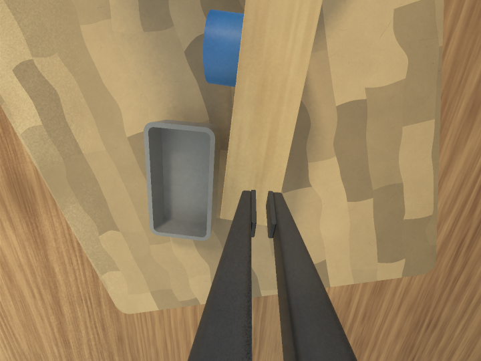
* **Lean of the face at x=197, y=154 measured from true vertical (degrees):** 90
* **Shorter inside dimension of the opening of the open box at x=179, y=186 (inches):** 2
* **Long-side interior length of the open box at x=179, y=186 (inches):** 4
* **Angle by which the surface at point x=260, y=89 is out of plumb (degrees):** 90
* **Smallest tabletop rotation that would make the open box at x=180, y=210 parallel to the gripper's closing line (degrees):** 88
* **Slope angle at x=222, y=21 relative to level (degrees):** 34
